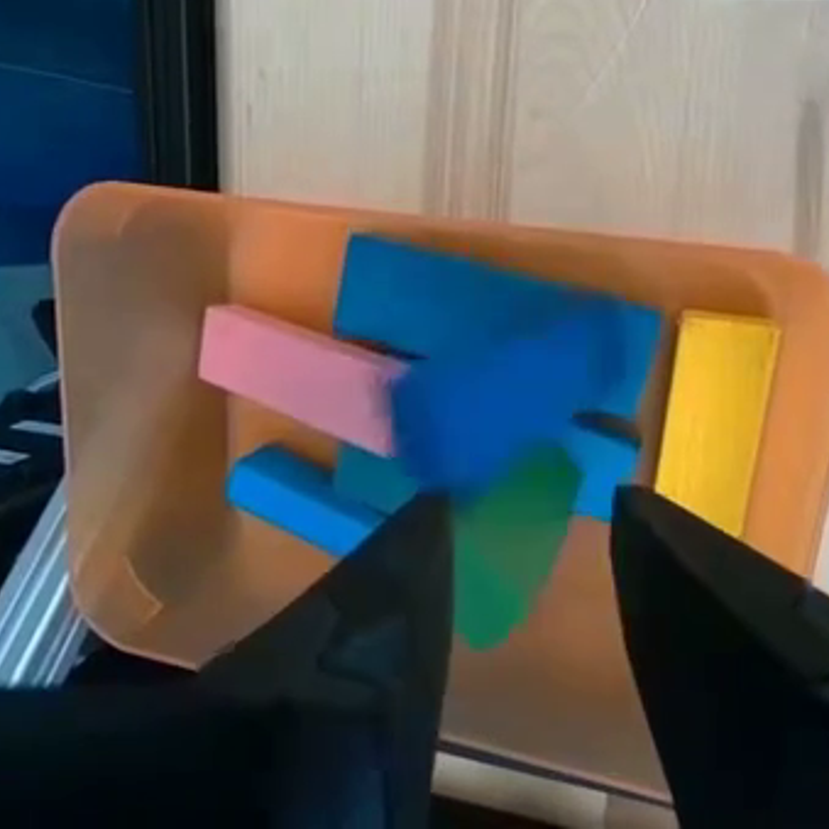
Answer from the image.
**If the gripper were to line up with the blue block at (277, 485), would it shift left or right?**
Left

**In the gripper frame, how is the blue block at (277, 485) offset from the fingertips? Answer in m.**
Left: 0.07 m; down: 0.06 m; forward: 0.12 m

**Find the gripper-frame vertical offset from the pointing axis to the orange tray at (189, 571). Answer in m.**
Down: 0.08 m

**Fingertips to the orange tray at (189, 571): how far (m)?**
0.17 m

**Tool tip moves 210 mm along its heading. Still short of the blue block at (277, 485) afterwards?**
No

